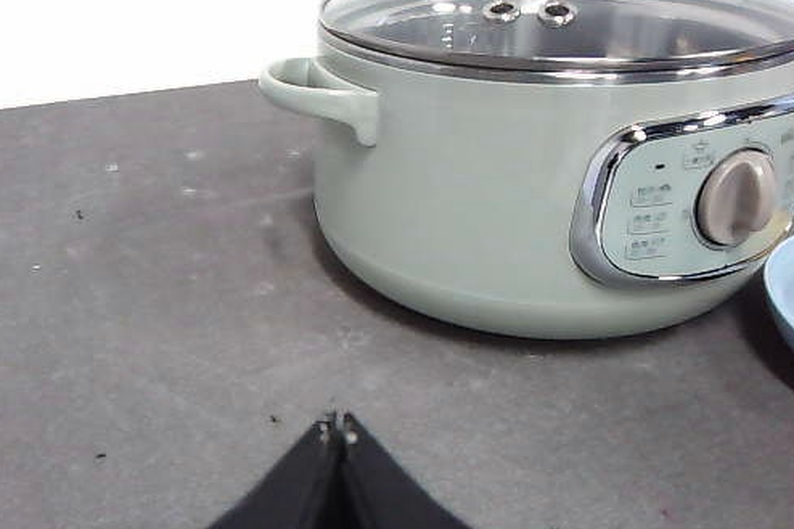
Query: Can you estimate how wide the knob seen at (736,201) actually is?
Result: That'd be about 0.032 m.
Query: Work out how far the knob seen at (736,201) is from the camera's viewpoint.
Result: 0.290 m.
